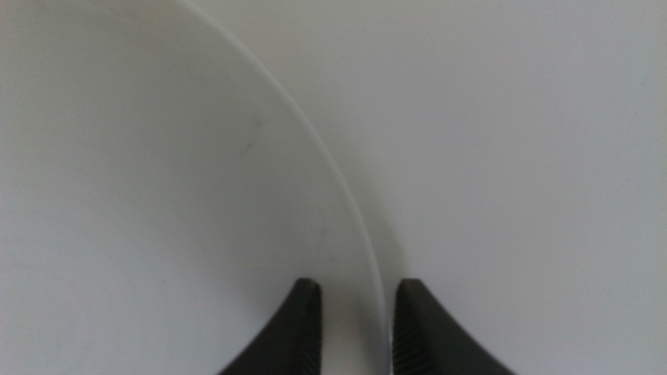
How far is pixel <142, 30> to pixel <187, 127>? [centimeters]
About 2.6 centimeters
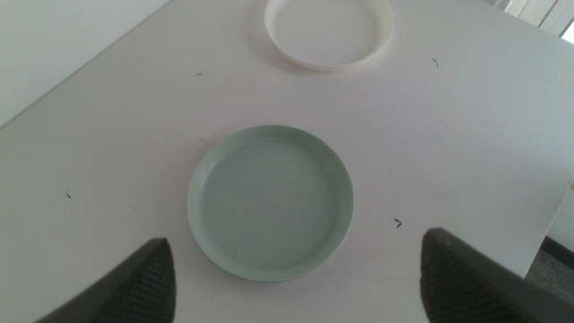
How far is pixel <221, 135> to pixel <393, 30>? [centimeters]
About 31.7 centimeters
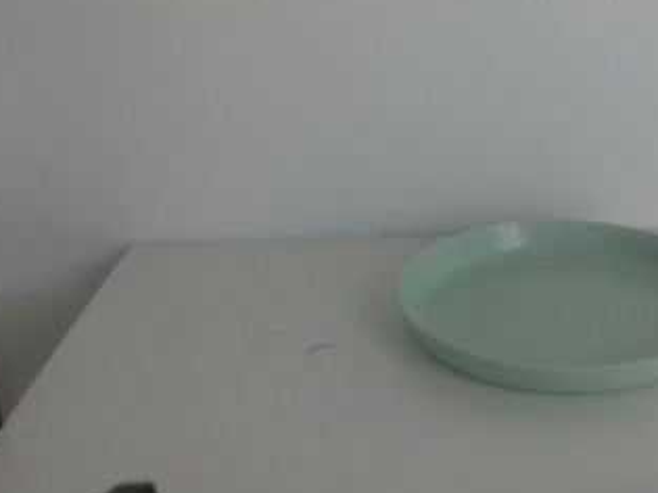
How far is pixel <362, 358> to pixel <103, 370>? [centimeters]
About 13.7 centimeters
